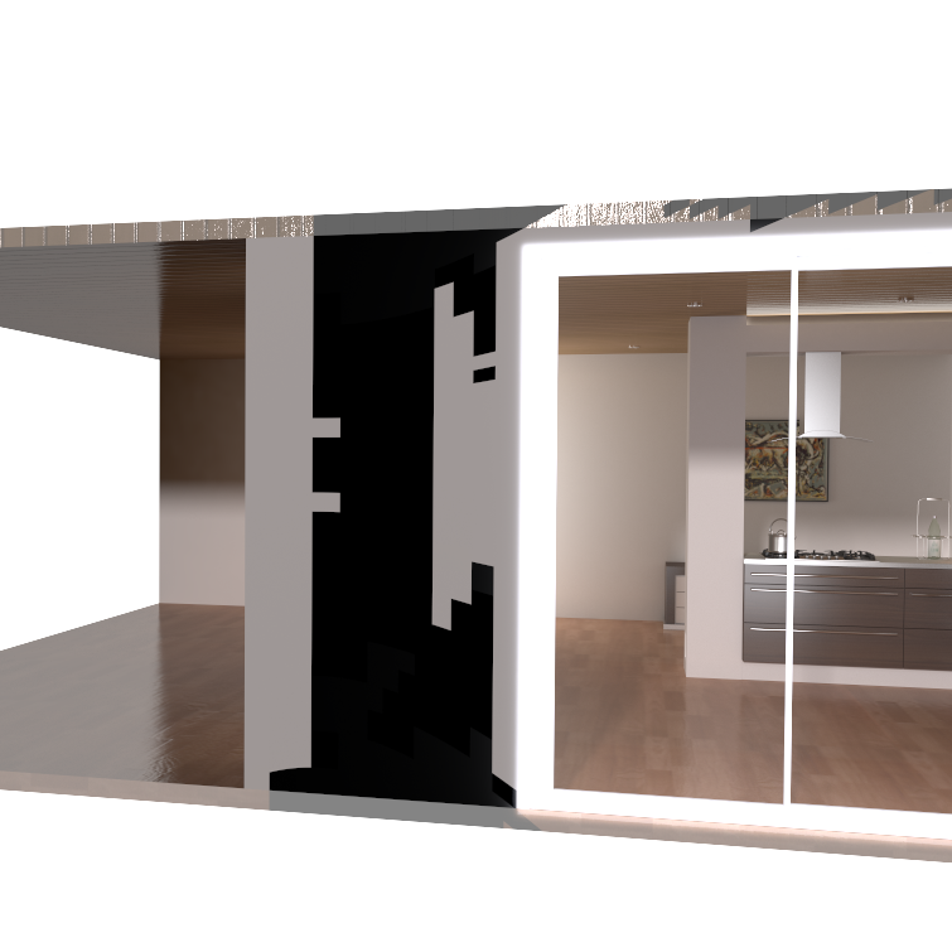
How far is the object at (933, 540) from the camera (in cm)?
830.4
